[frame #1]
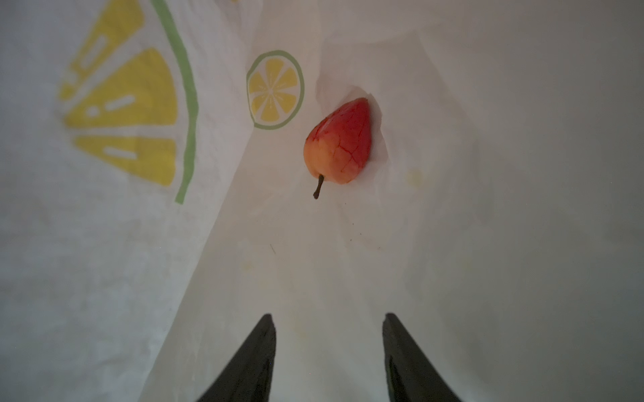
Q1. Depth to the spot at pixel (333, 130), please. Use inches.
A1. 6.6

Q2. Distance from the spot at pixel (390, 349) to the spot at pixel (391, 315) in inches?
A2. 0.4

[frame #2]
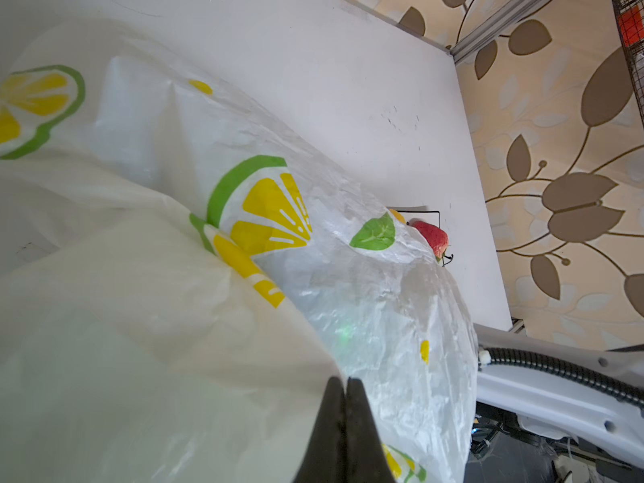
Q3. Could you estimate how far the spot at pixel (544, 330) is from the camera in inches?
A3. 25.9

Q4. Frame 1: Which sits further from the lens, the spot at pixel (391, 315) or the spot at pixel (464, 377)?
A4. spot at pixel (464, 377)

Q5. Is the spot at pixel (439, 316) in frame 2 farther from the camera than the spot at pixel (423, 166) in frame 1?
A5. Yes

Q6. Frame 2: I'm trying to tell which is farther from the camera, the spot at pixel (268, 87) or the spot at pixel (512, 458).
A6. spot at pixel (512, 458)

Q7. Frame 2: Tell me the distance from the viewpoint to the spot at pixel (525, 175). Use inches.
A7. 25.5

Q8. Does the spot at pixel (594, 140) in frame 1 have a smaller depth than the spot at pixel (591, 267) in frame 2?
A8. Yes

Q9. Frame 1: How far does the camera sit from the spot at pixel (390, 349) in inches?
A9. 3.2

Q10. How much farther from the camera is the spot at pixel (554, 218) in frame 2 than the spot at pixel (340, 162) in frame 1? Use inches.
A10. 17.2

